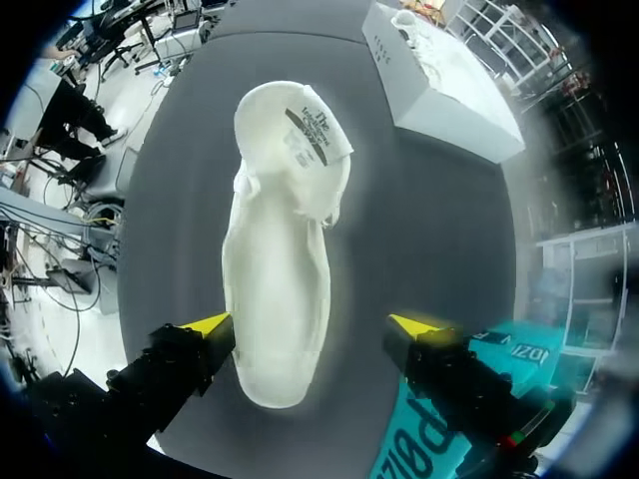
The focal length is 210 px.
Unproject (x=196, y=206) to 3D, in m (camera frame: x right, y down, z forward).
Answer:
(-0.139, -0.043, 0.222)

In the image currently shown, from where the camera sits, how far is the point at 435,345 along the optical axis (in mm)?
65

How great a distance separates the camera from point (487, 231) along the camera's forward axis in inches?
11.02

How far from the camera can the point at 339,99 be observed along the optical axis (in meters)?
0.27

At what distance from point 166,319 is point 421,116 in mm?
442

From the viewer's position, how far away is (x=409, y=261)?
0.816 feet

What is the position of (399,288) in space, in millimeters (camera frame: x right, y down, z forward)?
(107, 58, 243)

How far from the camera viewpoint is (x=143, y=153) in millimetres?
218

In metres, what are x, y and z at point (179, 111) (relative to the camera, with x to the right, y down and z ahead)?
(-0.209, -0.204, 0.232)

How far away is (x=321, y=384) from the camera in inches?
8.47

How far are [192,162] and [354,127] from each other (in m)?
0.23

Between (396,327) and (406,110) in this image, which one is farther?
(406,110)

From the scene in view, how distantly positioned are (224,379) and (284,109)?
274 mm

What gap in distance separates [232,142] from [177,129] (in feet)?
0.33

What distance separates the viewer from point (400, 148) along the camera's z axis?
27.0 cm

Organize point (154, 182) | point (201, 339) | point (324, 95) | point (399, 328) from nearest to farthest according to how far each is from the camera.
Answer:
point (201, 339) → point (399, 328) → point (154, 182) → point (324, 95)

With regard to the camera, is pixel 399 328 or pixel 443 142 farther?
pixel 443 142

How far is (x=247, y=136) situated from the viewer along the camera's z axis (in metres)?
0.10

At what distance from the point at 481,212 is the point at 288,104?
36.8 centimetres

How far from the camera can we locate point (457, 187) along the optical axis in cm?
27.8

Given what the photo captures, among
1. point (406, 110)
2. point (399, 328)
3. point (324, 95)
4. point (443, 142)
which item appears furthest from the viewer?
point (443, 142)

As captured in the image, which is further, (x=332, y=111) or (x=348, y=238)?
(x=332, y=111)

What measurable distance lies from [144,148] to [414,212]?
1.336ft
